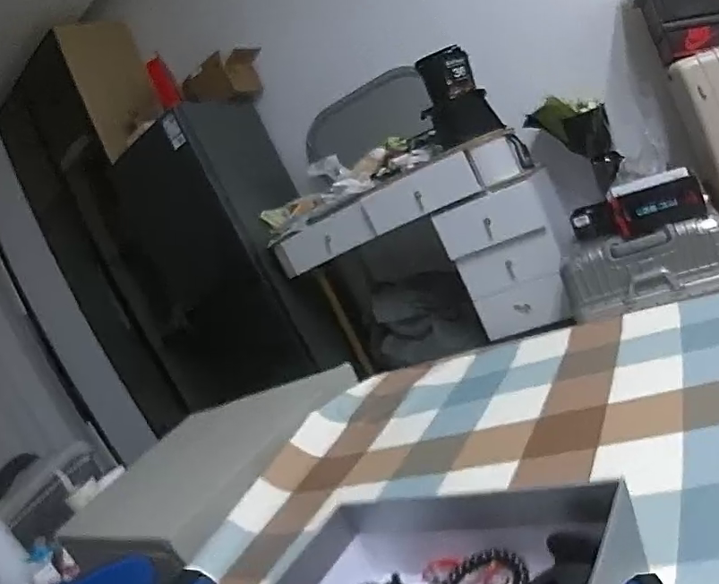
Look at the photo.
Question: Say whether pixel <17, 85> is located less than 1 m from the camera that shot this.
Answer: No

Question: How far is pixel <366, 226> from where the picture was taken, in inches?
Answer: Looks like 73.2 in.

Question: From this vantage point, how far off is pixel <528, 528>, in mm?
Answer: I'd say 249 mm.

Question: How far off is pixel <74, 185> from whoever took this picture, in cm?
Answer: It's roughly 250.6 cm from the lens.

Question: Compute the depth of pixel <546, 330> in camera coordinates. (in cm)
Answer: 171.1 cm.

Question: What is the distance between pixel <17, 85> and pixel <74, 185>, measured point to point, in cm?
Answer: approx 76.8 cm

